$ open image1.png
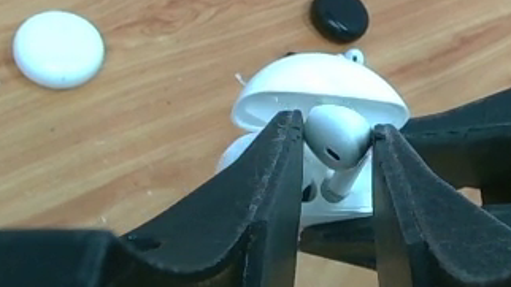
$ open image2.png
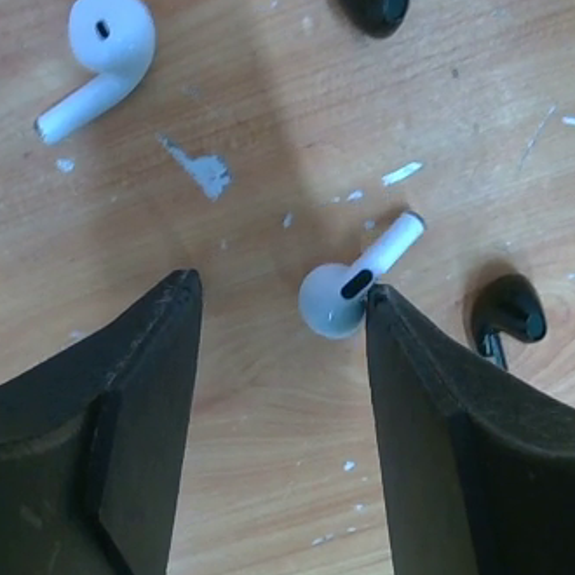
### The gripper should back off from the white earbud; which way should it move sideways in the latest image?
right

